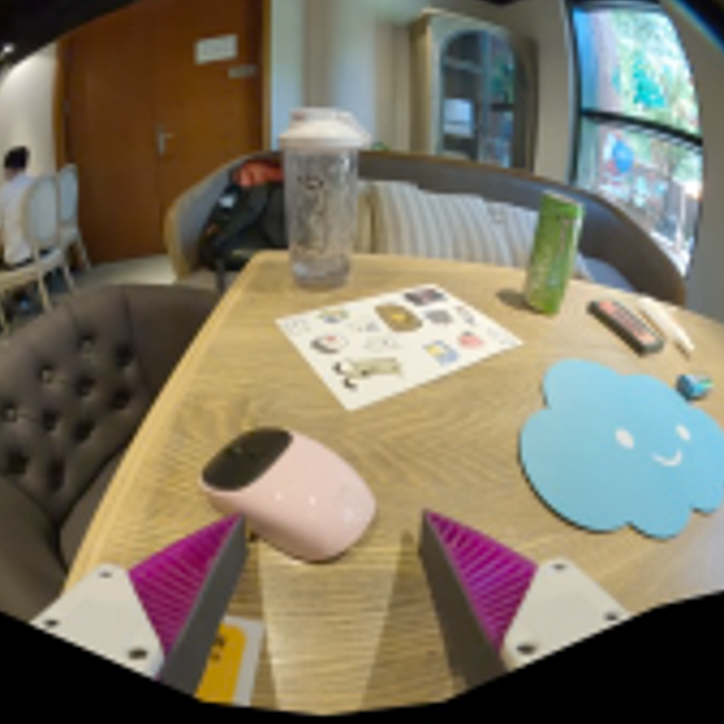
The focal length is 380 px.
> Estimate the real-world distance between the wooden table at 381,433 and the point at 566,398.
Around 17.7cm, point to point.
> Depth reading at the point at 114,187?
I'd say 240.1cm.
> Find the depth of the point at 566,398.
I'd estimate 30.2cm.
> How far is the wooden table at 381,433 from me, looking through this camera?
26.4cm from the camera.
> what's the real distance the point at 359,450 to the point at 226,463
I'd say 8.9cm.
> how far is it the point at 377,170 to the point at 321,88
About 151.8cm.
